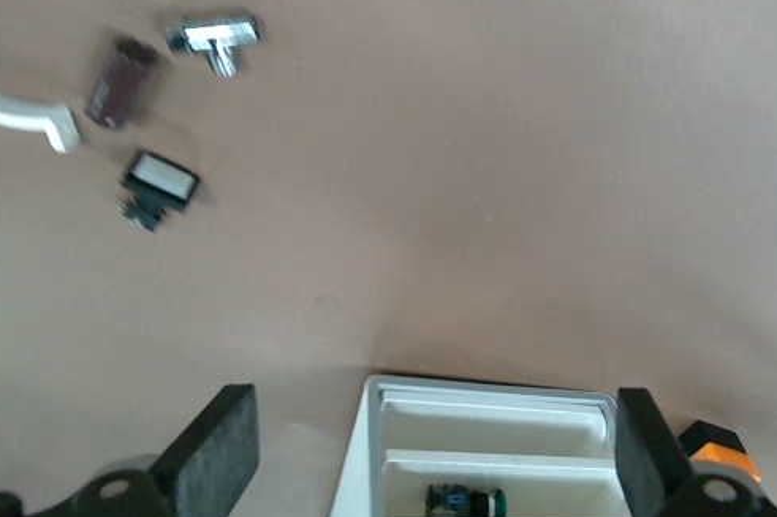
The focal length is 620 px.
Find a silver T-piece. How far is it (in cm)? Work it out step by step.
Location: (217, 41)
Opposite edges: (172, 48), (258, 42)
Apparent size = √((258 − 172)² + (48 − 42)²) = 86 px
True size ≈ 5.7 cm
Distance = focal length × true size / apparent size = 620 × 5.7 / 86 = 41.1 cm
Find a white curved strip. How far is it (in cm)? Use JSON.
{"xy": [19, 113], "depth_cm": 43.2}
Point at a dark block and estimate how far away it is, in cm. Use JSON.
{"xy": [119, 81], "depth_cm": 41.7}
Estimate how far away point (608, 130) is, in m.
0.509
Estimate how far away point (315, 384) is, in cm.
63.9
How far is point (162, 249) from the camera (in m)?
0.525
